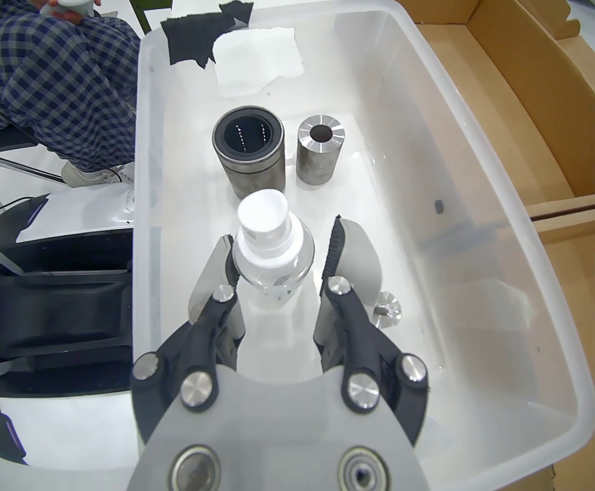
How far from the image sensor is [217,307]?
83mm

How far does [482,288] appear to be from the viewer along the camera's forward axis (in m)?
0.127

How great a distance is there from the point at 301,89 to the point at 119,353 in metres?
0.618

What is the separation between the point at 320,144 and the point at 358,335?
0.145 metres

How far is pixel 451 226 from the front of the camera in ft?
0.471

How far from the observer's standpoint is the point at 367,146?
0.228 meters

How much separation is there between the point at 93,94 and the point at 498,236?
588 mm

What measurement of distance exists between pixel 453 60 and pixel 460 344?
34.2 cm

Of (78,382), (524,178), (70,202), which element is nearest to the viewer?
(524,178)

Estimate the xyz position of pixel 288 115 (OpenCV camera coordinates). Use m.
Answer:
(-0.002, -0.131, 0.237)

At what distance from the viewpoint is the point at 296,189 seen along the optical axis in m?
0.218

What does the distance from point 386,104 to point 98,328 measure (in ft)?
2.127

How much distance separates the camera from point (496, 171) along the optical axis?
0.110 meters

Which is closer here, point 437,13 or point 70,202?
point 437,13

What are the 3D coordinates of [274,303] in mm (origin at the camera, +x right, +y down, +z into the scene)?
(-14, 57, 187)

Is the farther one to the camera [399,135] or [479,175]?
[399,135]

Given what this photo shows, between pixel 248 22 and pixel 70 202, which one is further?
pixel 70 202

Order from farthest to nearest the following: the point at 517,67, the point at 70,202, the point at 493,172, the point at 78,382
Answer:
the point at 70,202 > the point at 78,382 > the point at 517,67 > the point at 493,172

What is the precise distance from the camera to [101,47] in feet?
1.333

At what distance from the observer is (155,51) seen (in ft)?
0.499

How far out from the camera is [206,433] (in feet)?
0.159

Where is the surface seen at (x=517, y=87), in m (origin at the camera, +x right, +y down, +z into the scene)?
(0.285, -0.185, 0.245)

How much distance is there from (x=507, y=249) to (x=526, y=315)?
35 millimetres
